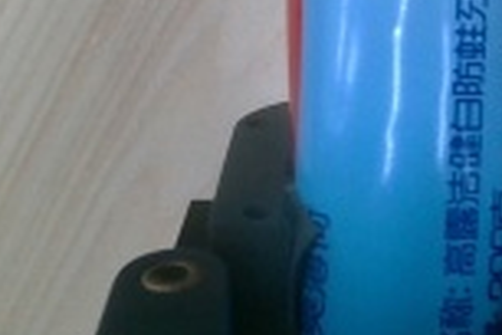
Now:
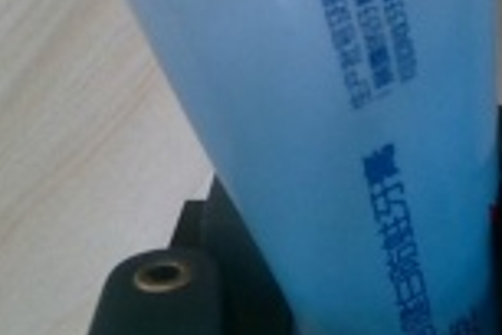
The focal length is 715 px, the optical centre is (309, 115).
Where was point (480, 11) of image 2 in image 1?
moved
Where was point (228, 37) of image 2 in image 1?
moved
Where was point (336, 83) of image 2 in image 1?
moved
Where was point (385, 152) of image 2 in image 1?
moved
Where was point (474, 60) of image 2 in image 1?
moved
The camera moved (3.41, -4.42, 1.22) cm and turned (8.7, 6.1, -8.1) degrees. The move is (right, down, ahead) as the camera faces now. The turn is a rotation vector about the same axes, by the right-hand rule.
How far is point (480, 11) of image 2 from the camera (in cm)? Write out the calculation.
Same point in image 1: it moved, so can't triangulate
Depth by eye ≈ 7.0 cm
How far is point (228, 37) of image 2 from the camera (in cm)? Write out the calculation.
Same point in image 1: it moved, so can't triangulate
Depth by eye ≈ 6.3 cm
